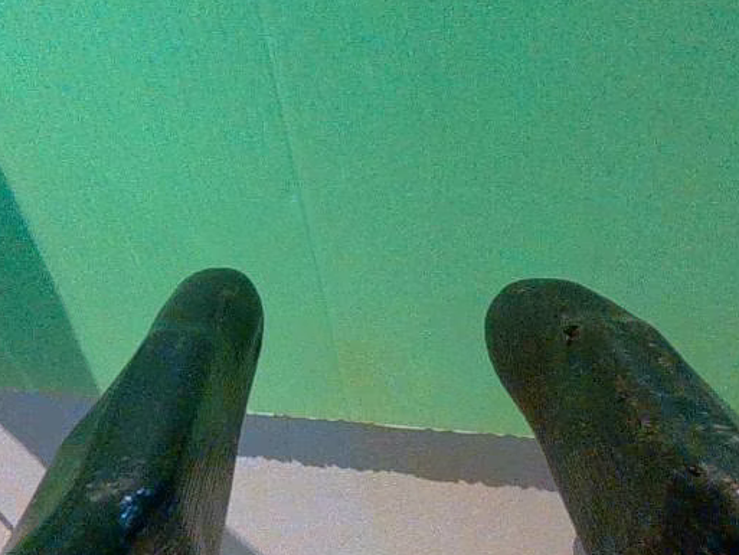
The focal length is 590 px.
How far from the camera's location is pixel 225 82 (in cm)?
12.2

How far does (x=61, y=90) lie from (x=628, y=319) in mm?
128

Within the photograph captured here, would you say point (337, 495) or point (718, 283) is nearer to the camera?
point (718, 283)

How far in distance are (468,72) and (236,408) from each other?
0.075 metres

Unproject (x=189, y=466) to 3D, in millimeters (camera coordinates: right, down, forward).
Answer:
(-19, 20, 61)

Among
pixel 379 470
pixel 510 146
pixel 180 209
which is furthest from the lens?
pixel 379 470

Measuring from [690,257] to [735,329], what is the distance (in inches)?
0.87

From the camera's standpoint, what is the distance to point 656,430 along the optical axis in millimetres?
63

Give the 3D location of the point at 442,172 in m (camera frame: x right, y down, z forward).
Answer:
(0.016, -0.023, 0.125)

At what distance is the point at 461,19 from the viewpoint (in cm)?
10.7

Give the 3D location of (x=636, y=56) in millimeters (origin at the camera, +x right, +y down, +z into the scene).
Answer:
(47, -39, 105)

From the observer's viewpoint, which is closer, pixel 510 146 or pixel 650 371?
pixel 650 371

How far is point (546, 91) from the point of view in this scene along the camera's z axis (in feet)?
0.366

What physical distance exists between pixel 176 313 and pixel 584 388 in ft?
0.180

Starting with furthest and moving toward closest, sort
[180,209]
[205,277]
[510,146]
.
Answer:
[180,209], [510,146], [205,277]

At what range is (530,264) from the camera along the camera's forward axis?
13.4cm

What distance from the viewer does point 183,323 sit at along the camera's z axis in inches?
3.02

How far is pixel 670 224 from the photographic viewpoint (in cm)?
12.1

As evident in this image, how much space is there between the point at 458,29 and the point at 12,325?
0.546 ft

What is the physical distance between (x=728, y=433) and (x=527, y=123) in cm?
7.1

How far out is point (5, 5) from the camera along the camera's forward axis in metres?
0.121

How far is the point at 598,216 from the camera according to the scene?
0.405 ft

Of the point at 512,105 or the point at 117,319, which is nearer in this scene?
the point at 512,105
